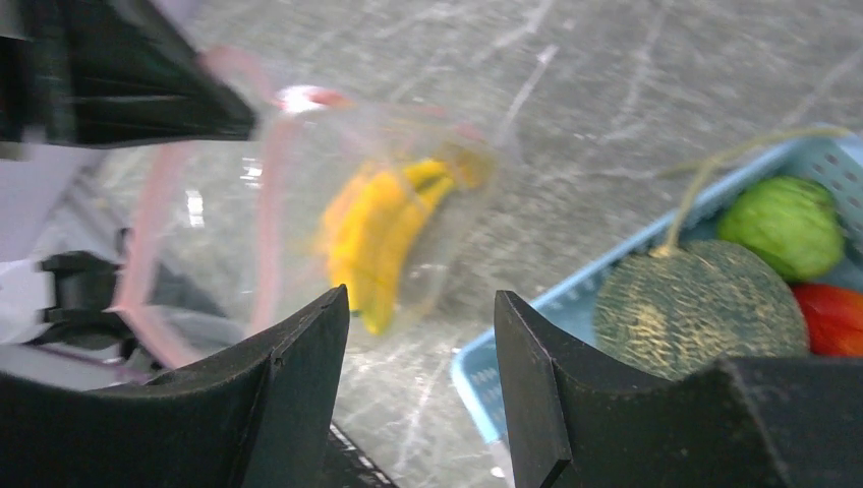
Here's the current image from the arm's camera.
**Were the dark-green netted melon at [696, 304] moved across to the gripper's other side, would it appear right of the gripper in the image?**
no

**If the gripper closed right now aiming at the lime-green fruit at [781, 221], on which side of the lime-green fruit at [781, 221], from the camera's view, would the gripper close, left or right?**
left

